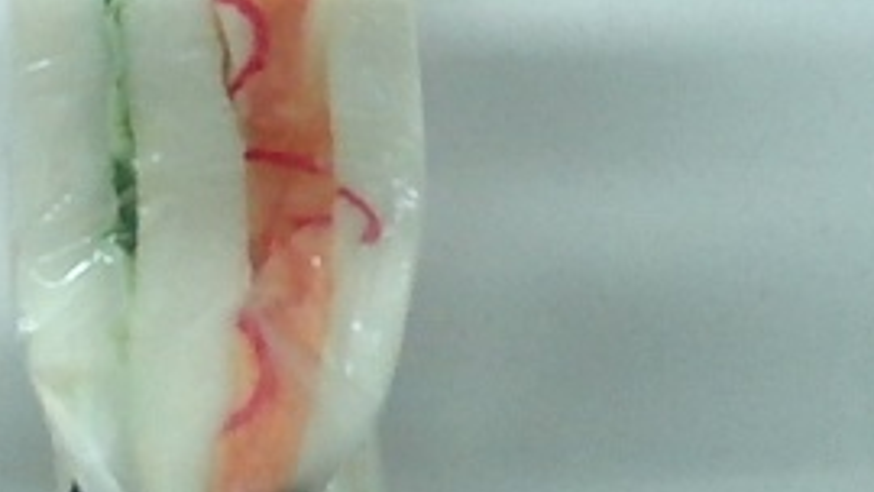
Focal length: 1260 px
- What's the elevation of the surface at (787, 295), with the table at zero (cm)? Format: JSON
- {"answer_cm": 0.0}
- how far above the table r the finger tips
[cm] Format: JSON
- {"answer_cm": 13.0}
